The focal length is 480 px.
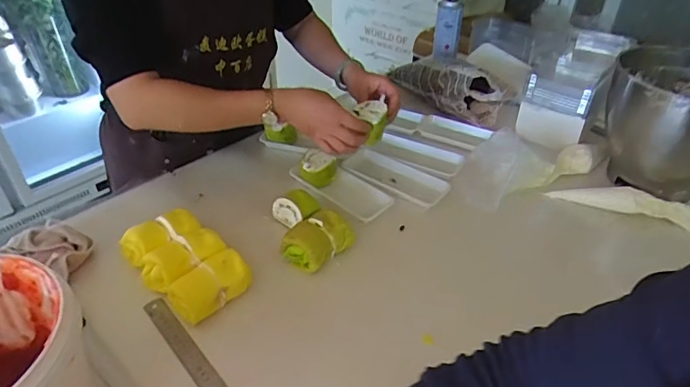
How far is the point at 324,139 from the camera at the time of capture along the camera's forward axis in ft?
2.608

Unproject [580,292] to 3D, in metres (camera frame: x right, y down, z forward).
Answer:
(0.401, 0.168, 0.817)

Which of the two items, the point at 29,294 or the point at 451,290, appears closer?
the point at 29,294

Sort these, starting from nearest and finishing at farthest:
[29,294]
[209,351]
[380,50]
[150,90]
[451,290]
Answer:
[29,294] → [209,351] → [150,90] → [451,290] → [380,50]

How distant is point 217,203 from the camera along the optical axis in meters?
0.841

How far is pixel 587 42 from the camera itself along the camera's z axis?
111.4 centimetres

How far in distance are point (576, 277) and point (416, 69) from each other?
0.564 meters

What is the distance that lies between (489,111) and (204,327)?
0.780 metres

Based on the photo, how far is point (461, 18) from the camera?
48.59 inches

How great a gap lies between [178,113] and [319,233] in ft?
0.949

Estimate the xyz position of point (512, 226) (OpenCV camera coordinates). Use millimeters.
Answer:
(288, 57, 830)

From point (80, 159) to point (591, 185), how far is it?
5.998ft

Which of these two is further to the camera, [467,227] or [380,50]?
[380,50]

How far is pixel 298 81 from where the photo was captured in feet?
3.708

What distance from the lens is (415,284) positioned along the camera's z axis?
0.792 meters

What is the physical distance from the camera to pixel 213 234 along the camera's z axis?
699 mm

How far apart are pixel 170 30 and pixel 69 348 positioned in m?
0.526

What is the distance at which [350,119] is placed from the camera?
78.7 cm

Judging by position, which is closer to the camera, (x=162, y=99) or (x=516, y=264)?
(x=162, y=99)

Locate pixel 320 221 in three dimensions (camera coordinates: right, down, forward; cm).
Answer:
(-3.7, 4.3, 73.8)

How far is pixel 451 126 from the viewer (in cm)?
103.7

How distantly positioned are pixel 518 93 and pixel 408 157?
0.328 metres

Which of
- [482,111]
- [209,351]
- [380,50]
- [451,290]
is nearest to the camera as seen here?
[209,351]
